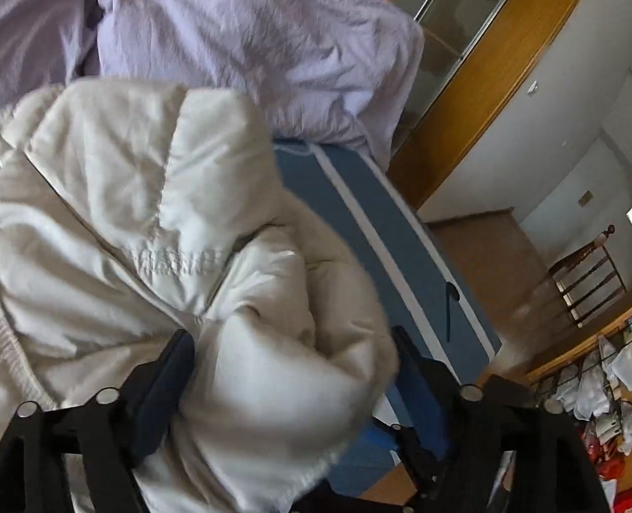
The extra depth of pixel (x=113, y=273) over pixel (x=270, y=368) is 0.026 m.
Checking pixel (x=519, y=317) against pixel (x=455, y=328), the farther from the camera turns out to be pixel (x=519, y=317).
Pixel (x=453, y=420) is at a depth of 0.067 m.
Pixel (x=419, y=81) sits 1.291 m from the camera.
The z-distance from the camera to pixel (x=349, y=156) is 0.584 m.
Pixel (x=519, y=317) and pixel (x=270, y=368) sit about 2.873 m from each other.
